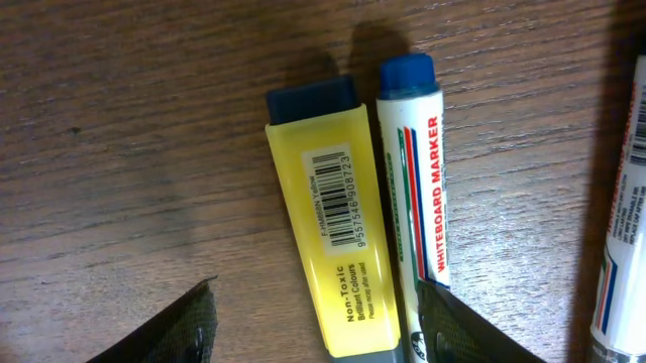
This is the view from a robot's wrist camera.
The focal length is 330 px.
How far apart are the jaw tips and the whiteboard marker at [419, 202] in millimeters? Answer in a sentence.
From the fingertips, the distance to the whiteboard marker at [419, 202] comes to 40 millimetres.

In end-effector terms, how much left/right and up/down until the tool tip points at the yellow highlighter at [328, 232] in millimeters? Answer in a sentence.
The end effector points straight at the yellow highlighter at [328, 232] after shifting 2 millimetres right and 21 millimetres up.

